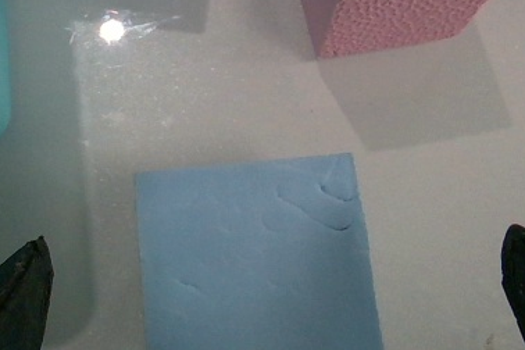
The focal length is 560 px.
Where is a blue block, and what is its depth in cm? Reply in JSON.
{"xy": [259, 290], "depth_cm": 14.1}
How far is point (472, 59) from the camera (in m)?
0.23
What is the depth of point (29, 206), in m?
0.22
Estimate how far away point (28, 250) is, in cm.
9.4
